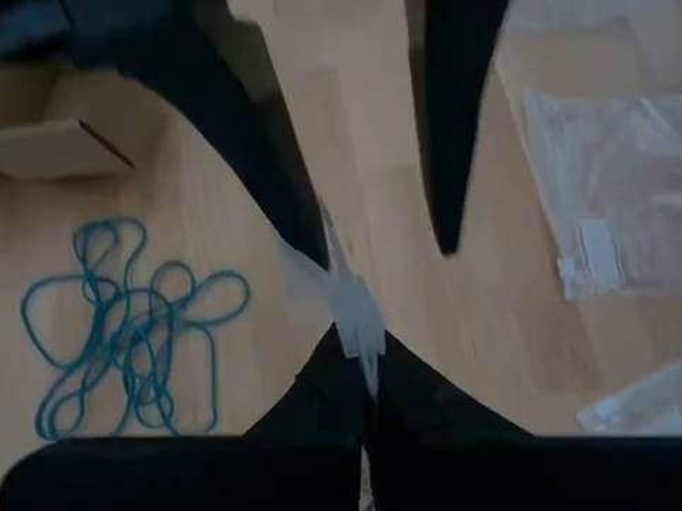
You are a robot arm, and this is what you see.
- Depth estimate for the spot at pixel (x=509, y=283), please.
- About 316 millimeters.
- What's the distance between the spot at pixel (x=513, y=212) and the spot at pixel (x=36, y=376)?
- Estimated: 337 millimeters.
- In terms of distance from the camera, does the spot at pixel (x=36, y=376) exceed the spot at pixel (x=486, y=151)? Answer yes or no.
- No
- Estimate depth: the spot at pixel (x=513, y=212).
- Around 334 millimeters.
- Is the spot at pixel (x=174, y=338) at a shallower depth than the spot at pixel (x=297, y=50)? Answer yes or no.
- Yes
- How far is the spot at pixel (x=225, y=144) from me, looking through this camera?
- Depth: 103 millimeters.
